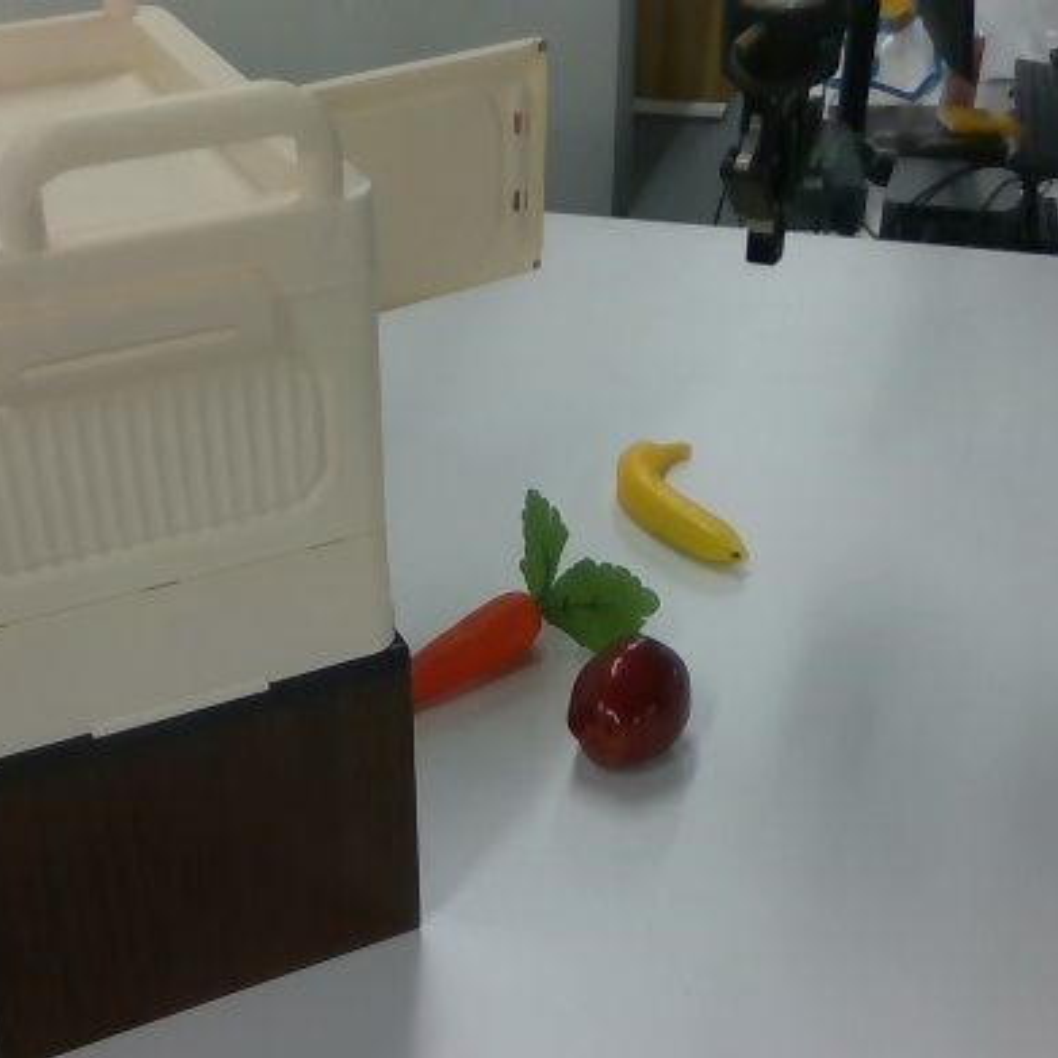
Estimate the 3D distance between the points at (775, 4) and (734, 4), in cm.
3.7
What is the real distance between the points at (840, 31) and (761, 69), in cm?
5.3
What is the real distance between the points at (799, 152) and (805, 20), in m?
0.10
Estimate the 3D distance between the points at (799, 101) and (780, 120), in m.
0.03
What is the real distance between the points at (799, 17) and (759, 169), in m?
0.09
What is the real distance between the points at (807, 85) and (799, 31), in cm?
3.5
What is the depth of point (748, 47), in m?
1.01
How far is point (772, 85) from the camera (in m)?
1.02
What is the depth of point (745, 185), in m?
1.06
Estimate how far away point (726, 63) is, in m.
1.03
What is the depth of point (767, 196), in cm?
106.0
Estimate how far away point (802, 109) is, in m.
1.06
